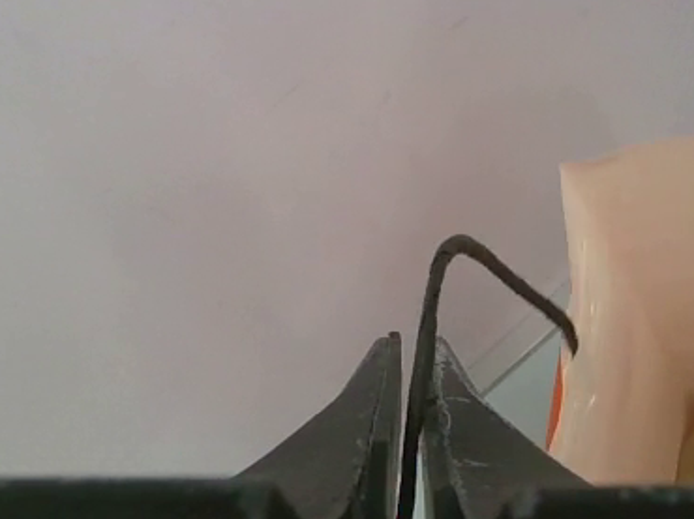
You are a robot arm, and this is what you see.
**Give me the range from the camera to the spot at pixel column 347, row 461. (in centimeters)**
about 8.5 centimeters

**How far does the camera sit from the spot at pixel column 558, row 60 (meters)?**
about 0.384 meters

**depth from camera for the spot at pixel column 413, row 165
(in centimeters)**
about 38.5 centimeters

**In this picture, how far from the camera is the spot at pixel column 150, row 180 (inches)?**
about 12.9 inches

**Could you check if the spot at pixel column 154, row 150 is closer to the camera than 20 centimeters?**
no

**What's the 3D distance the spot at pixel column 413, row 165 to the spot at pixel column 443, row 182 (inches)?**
about 1.0 inches

